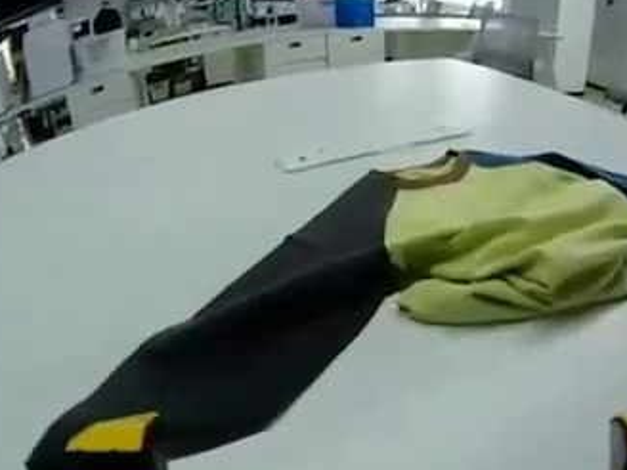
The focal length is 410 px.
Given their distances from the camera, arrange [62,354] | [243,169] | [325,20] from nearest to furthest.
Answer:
[62,354] → [243,169] → [325,20]

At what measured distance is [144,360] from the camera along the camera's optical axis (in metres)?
0.258

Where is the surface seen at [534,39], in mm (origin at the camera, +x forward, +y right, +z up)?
(2240, 1450, 1392)

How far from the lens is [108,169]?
605mm

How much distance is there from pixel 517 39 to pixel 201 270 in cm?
282.7

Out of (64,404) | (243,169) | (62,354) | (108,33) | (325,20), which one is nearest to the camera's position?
(64,404)

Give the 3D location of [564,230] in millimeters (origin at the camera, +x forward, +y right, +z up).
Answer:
(277, 199, 6)

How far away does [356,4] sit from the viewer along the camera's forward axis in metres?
2.301

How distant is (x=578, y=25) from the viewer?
316.2 cm

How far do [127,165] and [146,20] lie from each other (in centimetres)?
568.4

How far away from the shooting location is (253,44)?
2.220 m

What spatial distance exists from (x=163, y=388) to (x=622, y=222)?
1.217ft

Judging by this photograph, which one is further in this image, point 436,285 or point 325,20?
point 325,20

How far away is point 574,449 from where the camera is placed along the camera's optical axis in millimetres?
165

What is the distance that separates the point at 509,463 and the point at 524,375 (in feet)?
0.210

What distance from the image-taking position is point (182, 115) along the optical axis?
807 millimetres

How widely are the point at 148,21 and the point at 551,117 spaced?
5.923 metres

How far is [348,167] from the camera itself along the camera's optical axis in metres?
0.494

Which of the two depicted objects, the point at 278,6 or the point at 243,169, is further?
the point at 278,6

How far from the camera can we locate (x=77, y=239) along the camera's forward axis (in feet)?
1.398

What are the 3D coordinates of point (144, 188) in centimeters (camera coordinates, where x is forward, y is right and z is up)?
(51.7, -23.3, 6.5)

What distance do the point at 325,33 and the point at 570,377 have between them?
240.3 cm

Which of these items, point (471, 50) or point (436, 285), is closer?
point (436, 285)
